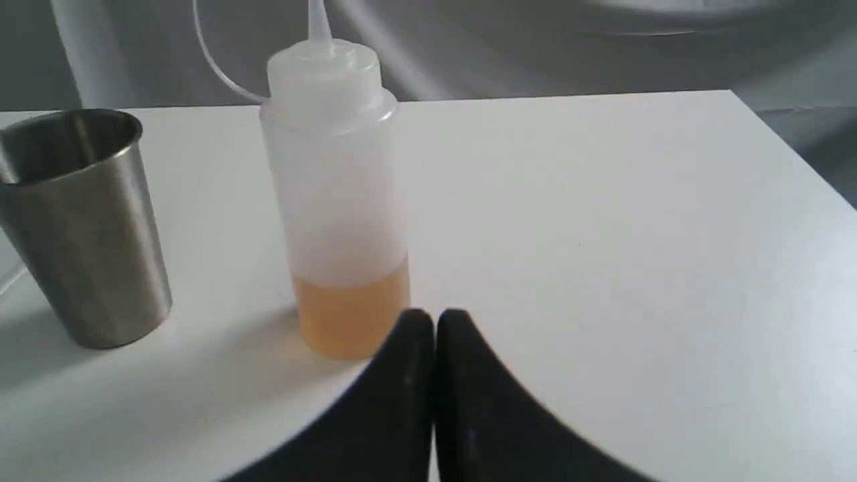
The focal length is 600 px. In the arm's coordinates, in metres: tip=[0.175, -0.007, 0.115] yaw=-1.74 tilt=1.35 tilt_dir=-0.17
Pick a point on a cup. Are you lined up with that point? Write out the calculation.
Cup: at (84, 227)
Where the gripper would land if lowered vertically: below the image
Gap right in the image ~ -0.181 m
Gap up in the image ~ 0.169 m
Image right, in the arm's axes = (cos(yaw), sin(yaw)) = (cos(-1.74), sin(-1.74)) = (-0.168, -0.986)
Image up, in the arm's axes = (-sin(yaw), cos(yaw)) = (0.986, -0.168)
Move = gap right * image right + gap up * image up = -0.181 * (-0.168, -0.986) + 0.169 * (0.986, -0.168) = (0.197, 0.150) m
Target = tip + move = (0.175, -0.007) + (0.197, 0.150) = (0.372, 0.143) m
Length of the move = sqrt(0.197**2 + 0.150**2) = 0.248 m
Lined up (within 0.02 m)? 0.248 >= 0.02, so no
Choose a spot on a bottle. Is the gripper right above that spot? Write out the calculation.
Bottle: at (337, 201)
Where the gripper would land if lowered vertically: below the image
Gap right in the image ~ -0.048 m
Gap up in the image ~ 0.161 m
Image right, in the arm's axes = (cos(yaw), sin(yaw)) = (cos(-1.74), sin(-1.74)) = (-0.168, -0.986)
Image up, in the arm's axes = (-sin(yaw), cos(yaw)) = (0.986, -0.168)
Move = gap right * image right + gap up * image up = -0.048 * (-0.168, -0.986) + 0.161 * (0.986, -0.168) = (0.167, 0.020) m
Target = tip + move = (0.175, -0.007) + (0.167, 0.020) = (0.342, 0.013) m
Length of the move = sqrt(0.167**2 + 0.020**2) = 0.168 m
Lined up (within 0.02 m)? 0.168 >= 0.02, so no
